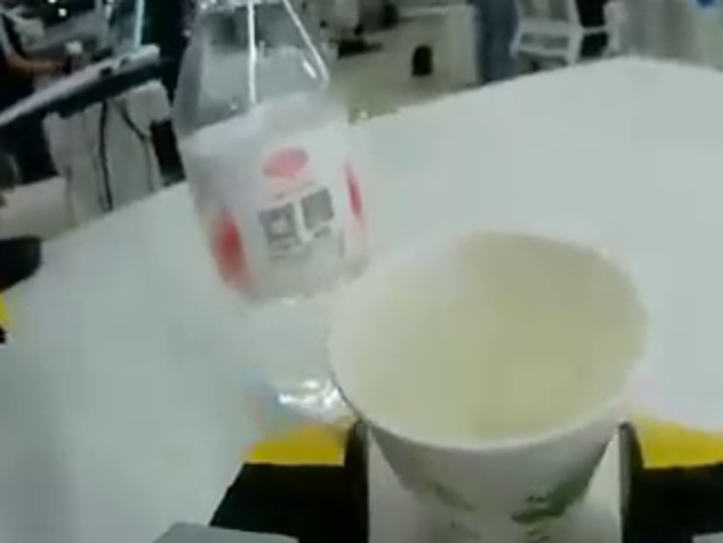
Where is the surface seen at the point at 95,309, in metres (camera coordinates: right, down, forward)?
(-0.188, 0.031, 0.296)

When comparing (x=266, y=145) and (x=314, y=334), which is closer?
(x=266, y=145)

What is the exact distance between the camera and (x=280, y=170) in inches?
5.39

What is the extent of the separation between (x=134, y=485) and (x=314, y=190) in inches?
5.70

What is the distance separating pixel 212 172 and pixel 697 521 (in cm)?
14.6

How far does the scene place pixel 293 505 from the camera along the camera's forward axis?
7.7cm

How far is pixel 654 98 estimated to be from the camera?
1.674ft

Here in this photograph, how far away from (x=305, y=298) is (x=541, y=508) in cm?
9.8

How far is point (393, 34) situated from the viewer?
4.757m

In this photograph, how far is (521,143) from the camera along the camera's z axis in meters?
0.424

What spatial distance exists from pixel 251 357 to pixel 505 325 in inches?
5.66

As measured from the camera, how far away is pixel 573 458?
79 mm

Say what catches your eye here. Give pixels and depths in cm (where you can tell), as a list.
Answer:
- paper cup [489, 377]: 13.0 cm
- water bottle [266, 170]

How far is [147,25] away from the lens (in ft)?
1.572

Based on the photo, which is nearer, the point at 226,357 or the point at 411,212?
the point at 226,357

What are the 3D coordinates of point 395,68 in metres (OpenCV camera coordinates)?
(0.287, -2.116, 4.713)

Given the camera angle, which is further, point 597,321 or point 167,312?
point 167,312

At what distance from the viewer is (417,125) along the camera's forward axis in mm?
524
